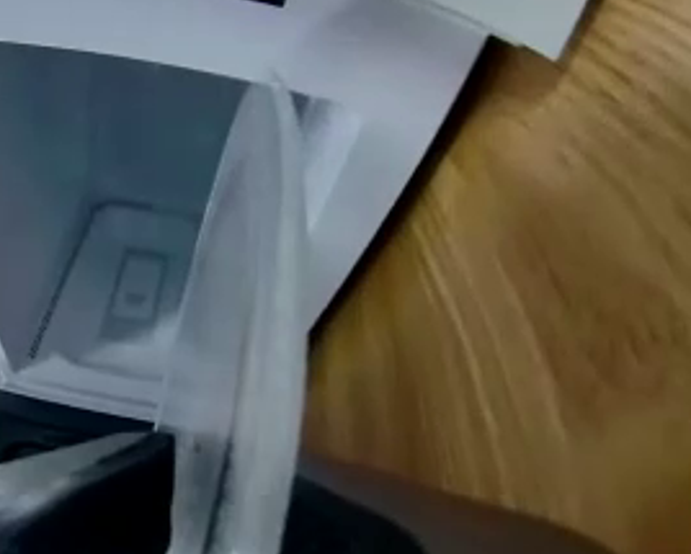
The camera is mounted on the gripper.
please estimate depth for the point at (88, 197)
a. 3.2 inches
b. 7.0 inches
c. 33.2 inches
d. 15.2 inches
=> d. 15.2 inches
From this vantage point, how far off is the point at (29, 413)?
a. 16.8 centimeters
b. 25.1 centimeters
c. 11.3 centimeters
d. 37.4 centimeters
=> b. 25.1 centimeters
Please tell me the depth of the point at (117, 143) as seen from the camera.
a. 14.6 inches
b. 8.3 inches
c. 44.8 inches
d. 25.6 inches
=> a. 14.6 inches
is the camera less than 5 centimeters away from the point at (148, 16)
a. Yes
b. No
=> b. No
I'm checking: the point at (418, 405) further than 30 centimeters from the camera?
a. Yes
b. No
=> b. No
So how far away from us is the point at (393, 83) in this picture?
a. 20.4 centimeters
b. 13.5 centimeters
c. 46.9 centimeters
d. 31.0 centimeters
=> b. 13.5 centimeters
